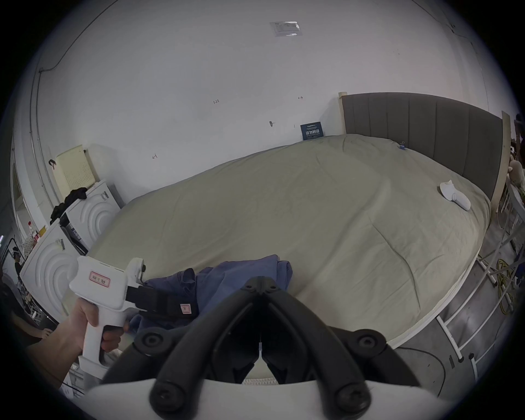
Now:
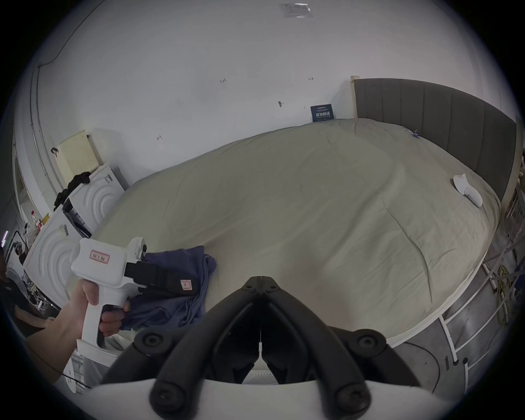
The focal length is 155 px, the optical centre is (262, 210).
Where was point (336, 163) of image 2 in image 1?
[324, 182]
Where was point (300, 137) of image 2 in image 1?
[291, 157]
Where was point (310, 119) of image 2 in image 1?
[300, 137]
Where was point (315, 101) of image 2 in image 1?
[304, 119]
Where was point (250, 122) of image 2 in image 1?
[243, 142]
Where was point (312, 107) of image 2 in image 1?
[302, 126]
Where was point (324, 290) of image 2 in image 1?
[314, 303]
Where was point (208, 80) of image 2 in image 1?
[202, 101]
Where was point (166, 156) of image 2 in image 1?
[161, 175]
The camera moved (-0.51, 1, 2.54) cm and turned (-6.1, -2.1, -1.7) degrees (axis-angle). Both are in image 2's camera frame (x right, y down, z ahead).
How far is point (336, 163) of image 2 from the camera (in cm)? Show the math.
In image 1: (324, 182)
Lens distortion: too large to triangulate
Depth: about 43.2 cm
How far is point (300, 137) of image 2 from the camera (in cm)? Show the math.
In image 1: (291, 157)
Lens distortion: too large to triangulate
Depth: about 71.3 cm
